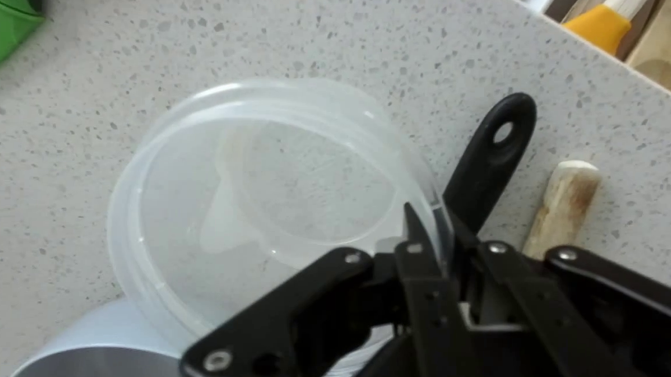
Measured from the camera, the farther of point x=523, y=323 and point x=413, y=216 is point x=413, y=216.
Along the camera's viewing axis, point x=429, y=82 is 22 cm out.
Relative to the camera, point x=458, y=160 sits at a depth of 23 cm.
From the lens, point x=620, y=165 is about 23 cm away.
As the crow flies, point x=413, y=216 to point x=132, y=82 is 17 cm.
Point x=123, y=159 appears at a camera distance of 25 cm.
